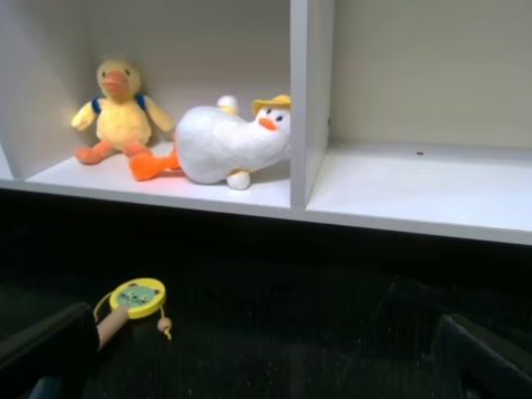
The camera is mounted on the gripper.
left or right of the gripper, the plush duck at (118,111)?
left
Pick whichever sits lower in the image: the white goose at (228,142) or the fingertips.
the fingertips
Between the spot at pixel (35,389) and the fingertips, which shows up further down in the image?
the spot at pixel (35,389)
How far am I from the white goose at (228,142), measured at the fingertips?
10.1 inches
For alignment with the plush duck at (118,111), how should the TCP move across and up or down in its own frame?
7.5 inches left / 1.4 inches down
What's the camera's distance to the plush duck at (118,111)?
17.3 inches
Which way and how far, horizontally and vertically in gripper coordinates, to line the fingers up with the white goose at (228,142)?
1.7 inches left / 1.5 inches down
